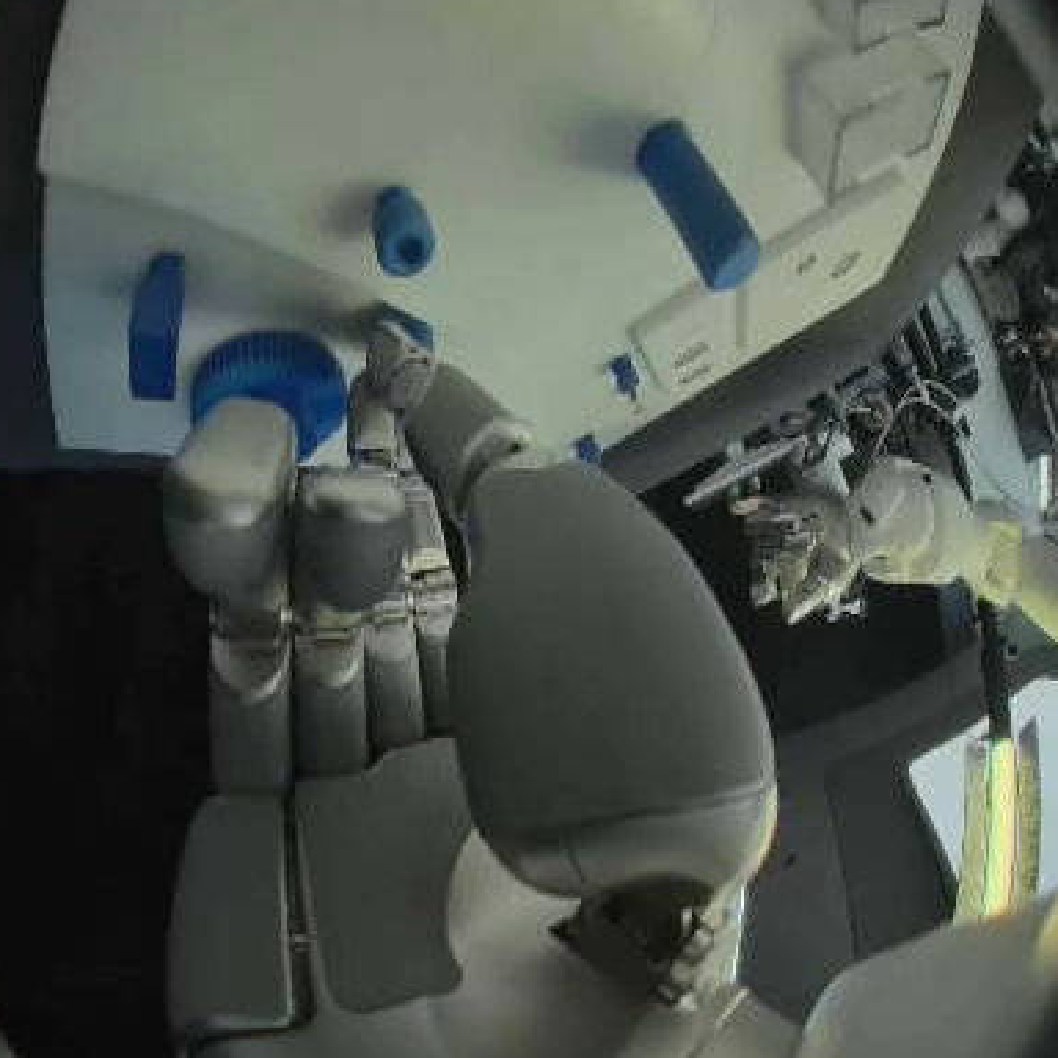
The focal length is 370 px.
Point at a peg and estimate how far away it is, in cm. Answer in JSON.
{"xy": [403, 230], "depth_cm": 6.4}
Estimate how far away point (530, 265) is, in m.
0.108
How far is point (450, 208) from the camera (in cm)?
7.9
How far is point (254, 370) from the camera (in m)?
0.099
